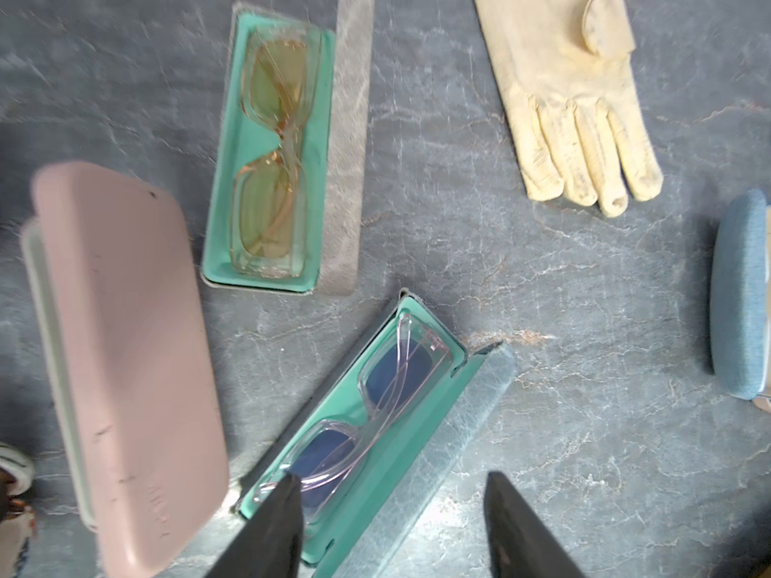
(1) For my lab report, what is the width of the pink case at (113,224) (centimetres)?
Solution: around 6.2 centimetres
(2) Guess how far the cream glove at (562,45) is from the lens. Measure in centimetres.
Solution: around 27.6 centimetres
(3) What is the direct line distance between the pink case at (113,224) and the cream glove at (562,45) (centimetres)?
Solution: around 33.3 centimetres
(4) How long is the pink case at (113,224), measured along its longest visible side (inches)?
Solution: around 6.3 inches
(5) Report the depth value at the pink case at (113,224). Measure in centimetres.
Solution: around 14.4 centimetres
